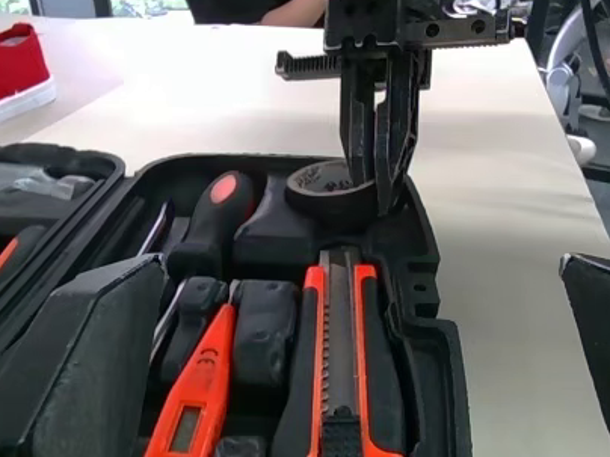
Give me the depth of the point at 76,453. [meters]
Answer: 0.065 meters or so.
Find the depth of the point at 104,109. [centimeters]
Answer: The camera is 48.7 centimeters from the point at 104,109.
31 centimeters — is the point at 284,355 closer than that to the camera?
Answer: Yes.
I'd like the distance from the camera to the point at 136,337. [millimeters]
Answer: The point at 136,337 sits about 86 millimeters away.
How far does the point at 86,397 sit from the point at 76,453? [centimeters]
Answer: Somewhere around 0.6 centimeters.
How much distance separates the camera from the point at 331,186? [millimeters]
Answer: Its depth is about 285 millimeters.
